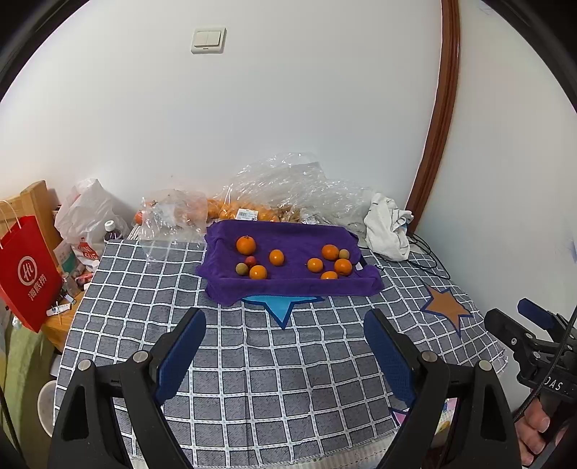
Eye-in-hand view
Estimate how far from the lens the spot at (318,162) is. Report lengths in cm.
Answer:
Depth: 65.0 centimeters.
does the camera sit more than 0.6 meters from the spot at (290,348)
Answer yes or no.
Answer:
No
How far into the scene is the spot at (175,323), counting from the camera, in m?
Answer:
Depth: 0.320 meters.
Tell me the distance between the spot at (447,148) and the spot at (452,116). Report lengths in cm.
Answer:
Approximately 13.3 centimeters.
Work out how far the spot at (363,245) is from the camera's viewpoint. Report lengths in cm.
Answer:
I'd say 60.9 centimeters.
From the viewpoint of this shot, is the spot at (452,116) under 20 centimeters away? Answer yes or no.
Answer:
No
